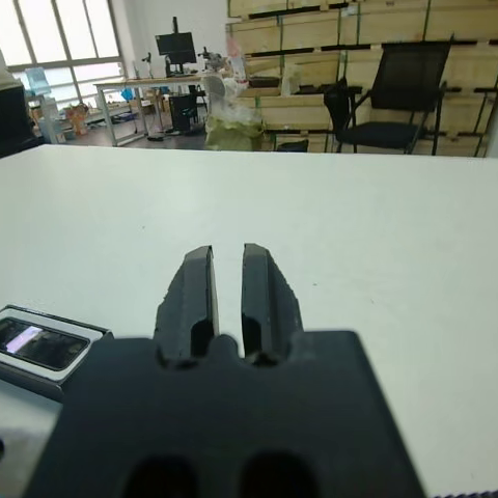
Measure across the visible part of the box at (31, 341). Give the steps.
Real size ≈ 5.3 cm
Edges: (15, 384), (43, 313)
Size in the image = sqrt((43 - 15)^2 + (384 - 313)^2) = 76 px
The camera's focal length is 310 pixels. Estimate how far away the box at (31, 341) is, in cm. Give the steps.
Depth = focal length * real size / size in the image = 310 * 5.3 / 76 = 21.6 cm
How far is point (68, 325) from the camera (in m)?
0.23
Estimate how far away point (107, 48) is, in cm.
436.1
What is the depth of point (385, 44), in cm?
217.2
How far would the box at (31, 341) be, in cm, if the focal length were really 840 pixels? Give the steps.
Depth = focal length * real size / size in the image = 840 * 5.3 / 76 = 58.6 cm
